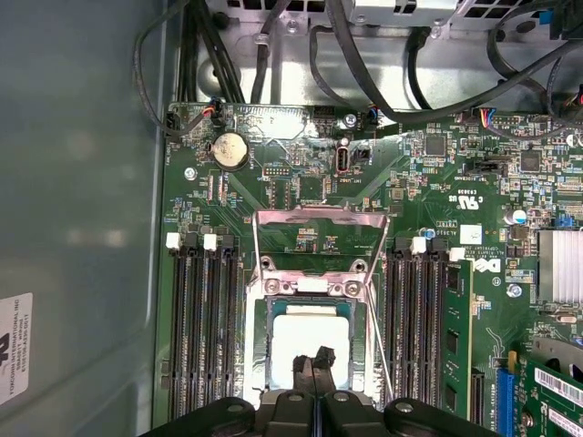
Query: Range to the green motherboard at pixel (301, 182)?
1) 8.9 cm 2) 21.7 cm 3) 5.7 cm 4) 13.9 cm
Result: 2
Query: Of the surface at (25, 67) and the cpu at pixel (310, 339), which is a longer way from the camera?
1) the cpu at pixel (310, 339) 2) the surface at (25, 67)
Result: 1
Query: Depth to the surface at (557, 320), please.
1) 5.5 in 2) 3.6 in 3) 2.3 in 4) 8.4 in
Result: 4
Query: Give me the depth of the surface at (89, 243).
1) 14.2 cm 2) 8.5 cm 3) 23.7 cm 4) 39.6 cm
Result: 1
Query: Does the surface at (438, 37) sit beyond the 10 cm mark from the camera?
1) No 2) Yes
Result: 2
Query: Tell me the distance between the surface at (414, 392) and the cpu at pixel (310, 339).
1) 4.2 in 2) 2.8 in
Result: 2
